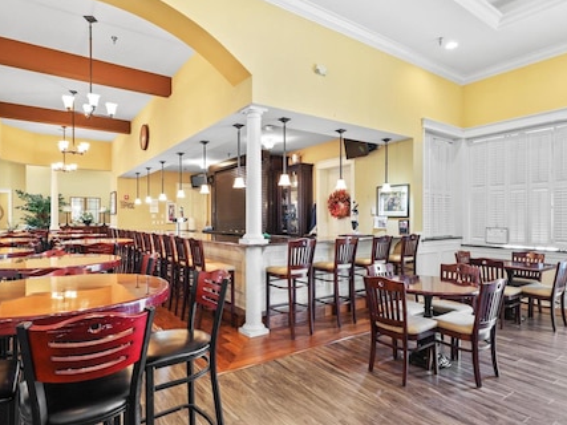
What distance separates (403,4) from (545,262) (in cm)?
388

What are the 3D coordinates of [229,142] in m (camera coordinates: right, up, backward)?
(-1.09, 1.38, -7.19)

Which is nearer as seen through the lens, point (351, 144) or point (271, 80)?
point (271, 80)

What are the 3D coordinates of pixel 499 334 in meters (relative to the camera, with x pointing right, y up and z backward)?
(2.34, -1.32, -4.04)

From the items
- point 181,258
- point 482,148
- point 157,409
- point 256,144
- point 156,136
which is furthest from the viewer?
point 156,136

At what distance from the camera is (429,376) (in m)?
2.95

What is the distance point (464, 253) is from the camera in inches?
188

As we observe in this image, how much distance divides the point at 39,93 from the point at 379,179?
655 centimetres

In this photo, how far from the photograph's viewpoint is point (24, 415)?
1255mm

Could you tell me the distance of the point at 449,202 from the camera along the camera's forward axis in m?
6.14

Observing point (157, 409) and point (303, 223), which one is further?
point (303, 223)

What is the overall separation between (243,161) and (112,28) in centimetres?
475

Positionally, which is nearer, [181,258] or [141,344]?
[141,344]

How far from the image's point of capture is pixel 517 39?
498cm

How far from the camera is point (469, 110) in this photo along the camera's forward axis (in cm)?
620

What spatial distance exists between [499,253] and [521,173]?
4.09ft

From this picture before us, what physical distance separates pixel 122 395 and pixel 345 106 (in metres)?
4.16

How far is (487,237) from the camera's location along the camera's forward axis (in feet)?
19.5

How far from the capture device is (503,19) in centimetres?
459

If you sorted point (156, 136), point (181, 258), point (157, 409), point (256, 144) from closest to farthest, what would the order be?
point (157, 409), point (256, 144), point (181, 258), point (156, 136)

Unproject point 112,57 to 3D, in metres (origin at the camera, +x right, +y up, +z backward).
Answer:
(-2.59, 2.33, -5.45)

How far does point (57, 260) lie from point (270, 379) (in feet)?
6.61

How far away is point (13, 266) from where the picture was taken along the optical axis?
2.74m
